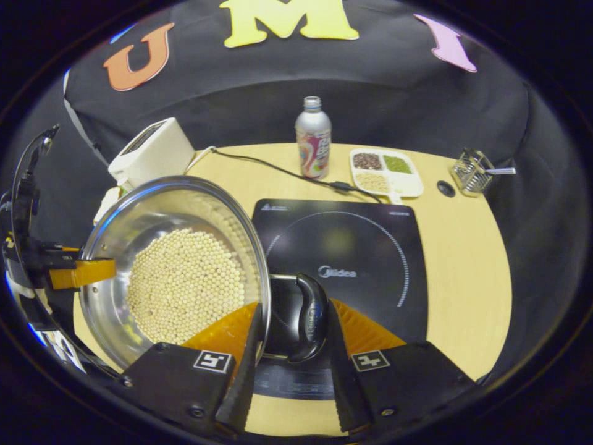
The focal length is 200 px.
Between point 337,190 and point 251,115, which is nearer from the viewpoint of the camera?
point 337,190

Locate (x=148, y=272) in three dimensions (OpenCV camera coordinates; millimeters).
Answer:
(-189, 72, 196)

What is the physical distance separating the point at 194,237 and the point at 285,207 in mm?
160

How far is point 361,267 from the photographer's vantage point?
253 mm

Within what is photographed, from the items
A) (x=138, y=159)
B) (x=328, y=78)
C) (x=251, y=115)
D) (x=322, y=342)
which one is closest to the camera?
(x=322, y=342)

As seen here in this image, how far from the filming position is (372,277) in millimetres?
244

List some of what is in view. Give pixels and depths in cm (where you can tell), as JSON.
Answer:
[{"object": "divided dish", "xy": [387, 172], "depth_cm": 40.5}, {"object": "small wire basket", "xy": [471, 172]}]

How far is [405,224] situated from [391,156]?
0.254 m

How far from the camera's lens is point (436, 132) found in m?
0.478

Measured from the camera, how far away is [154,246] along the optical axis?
208 mm

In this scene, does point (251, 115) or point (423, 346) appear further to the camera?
point (251, 115)

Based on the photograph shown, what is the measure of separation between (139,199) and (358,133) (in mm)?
609

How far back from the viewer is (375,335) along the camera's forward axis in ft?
0.285

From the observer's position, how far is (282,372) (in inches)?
6.76

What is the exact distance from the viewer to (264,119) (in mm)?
529

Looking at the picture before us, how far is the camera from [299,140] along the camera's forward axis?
346 millimetres

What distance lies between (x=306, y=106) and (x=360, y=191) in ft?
0.676

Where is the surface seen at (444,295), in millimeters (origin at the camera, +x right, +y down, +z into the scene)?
(255, 138, 248)
